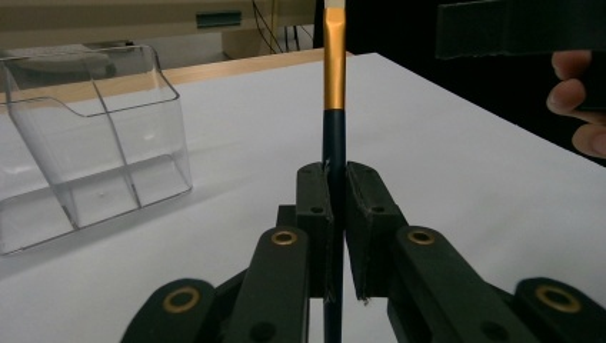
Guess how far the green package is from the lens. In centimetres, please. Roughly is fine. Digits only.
Green package not found
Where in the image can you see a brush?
(333, 107)
